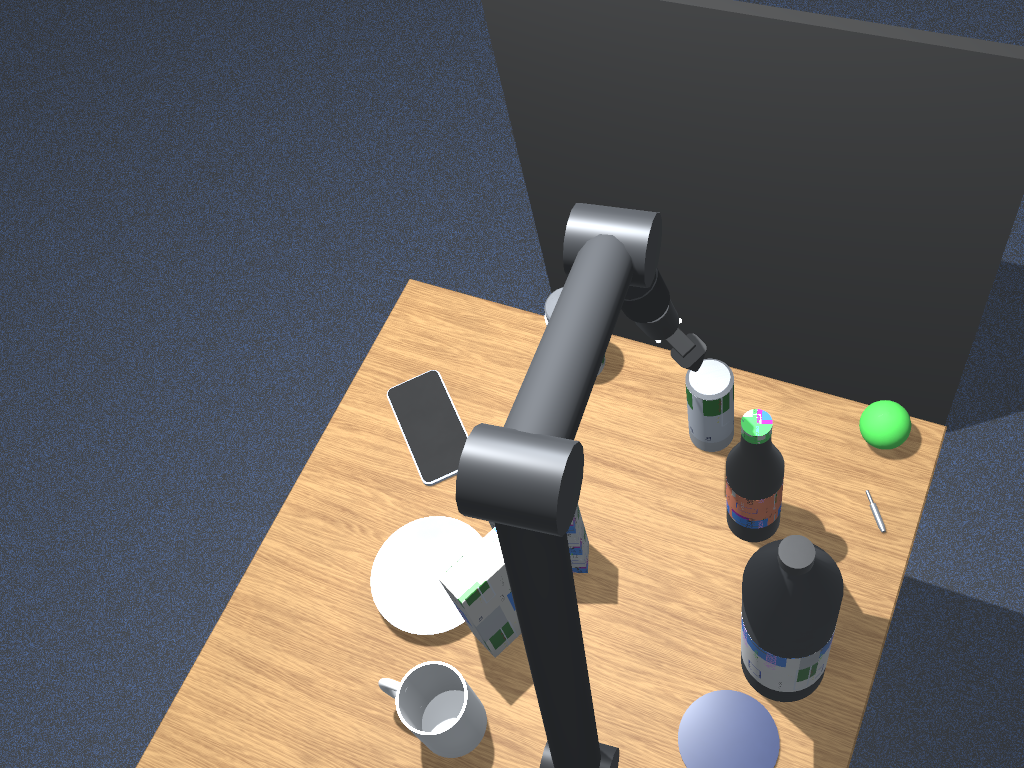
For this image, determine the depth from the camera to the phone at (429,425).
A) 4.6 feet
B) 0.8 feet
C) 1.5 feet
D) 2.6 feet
A) 4.6 feet
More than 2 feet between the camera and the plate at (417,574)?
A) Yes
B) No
A) Yes
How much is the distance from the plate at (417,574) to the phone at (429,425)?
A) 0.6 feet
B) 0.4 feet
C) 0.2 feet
A) 0.6 feet
